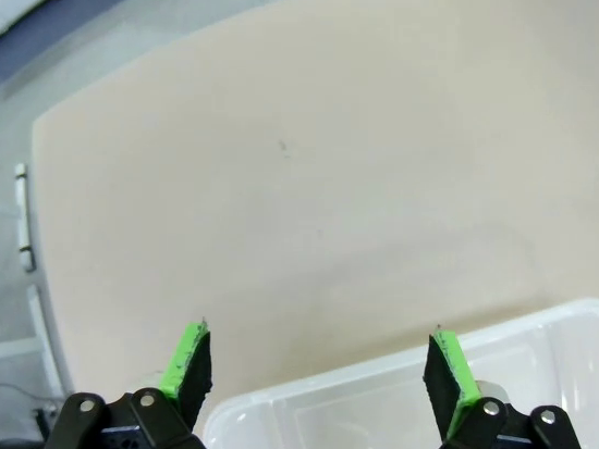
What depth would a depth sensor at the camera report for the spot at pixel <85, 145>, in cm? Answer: 42.9
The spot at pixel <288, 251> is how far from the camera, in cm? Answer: 36.6
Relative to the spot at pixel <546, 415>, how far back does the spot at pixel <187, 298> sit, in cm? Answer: 29.2
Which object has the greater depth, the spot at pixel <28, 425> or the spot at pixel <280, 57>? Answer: spot at pixel <28, 425>
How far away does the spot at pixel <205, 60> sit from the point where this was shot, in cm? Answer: 40.9
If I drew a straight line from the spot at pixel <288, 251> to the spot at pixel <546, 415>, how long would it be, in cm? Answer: 29.2
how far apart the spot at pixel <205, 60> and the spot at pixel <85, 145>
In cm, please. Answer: 18.0
